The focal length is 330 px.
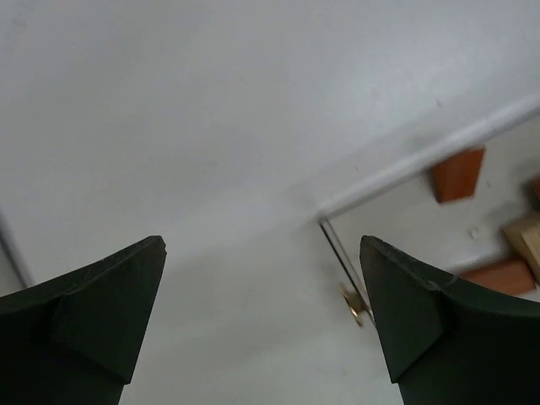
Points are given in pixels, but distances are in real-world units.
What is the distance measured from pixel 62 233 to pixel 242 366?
0.24 m

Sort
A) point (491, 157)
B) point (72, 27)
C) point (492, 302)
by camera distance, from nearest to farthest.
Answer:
point (492, 302)
point (491, 157)
point (72, 27)

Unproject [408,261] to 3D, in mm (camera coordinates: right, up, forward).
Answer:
(44, -18, 107)

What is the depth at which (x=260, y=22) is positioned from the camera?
11.99 inches

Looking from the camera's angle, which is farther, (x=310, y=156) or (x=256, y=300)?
(x=256, y=300)

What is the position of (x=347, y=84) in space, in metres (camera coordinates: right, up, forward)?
(0.068, 0.111, 0.298)

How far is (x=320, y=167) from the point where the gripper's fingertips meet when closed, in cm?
17.6

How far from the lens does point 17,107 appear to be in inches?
13.90

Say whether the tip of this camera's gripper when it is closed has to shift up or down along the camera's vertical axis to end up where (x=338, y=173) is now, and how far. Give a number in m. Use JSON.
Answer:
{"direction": "up", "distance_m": 0.048}

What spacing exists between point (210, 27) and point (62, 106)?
0.18 meters

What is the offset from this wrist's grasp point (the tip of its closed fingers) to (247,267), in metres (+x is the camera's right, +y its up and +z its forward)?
(-0.019, -0.044, 0.180)

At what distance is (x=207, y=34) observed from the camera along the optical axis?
31.3 cm

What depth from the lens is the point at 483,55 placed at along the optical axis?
0.912ft

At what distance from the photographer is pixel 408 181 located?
0.30 m

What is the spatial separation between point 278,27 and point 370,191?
0.17 metres

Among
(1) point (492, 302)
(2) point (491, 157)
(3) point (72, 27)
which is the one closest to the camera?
(1) point (492, 302)

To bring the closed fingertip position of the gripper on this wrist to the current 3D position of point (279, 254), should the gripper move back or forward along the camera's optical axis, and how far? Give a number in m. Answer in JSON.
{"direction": "forward", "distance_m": 0.173}

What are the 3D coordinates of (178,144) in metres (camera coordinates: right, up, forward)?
(-0.094, 0.062, 0.328)

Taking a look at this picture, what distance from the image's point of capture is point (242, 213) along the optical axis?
0.32 meters

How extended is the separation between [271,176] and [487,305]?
0.26 metres

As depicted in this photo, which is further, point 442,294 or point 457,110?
point 457,110

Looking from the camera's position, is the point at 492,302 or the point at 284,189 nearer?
the point at 492,302

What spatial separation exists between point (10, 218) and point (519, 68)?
0.53m

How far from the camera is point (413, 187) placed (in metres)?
0.30

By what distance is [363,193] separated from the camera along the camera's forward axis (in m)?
0.30

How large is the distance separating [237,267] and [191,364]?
122 mm

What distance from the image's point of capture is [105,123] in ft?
1.11
